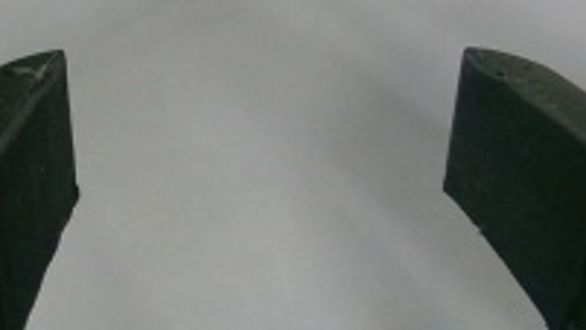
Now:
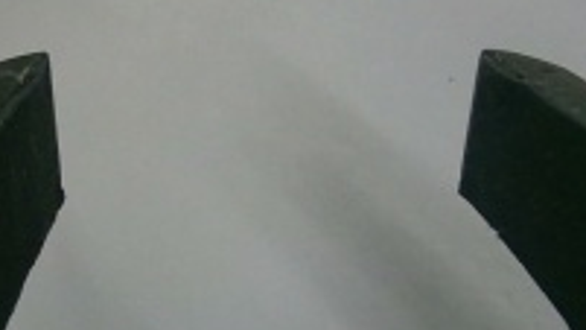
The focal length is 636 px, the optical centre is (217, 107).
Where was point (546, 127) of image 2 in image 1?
on the gripper
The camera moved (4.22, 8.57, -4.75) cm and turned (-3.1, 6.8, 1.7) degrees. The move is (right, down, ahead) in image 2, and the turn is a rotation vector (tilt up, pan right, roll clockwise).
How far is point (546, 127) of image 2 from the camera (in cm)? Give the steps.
Match in image 1: it moves with the camera, so can't triangulate
Depth by eye ≈ 8.4 cm
